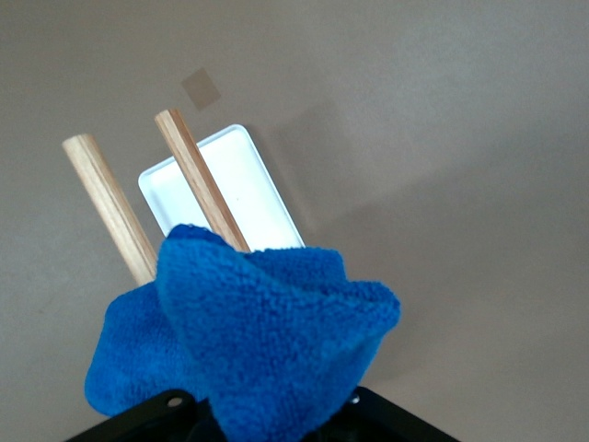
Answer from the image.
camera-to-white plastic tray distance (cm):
30.8
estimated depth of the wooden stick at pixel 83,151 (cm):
17.8
